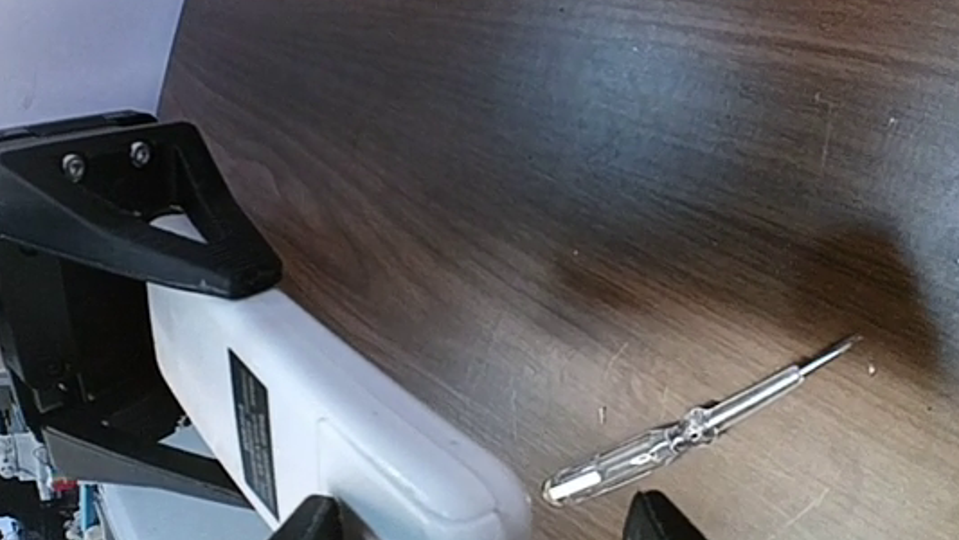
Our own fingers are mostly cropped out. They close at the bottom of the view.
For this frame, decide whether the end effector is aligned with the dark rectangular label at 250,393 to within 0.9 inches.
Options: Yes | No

No

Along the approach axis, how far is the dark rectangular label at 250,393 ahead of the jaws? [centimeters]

2.0 centimeters

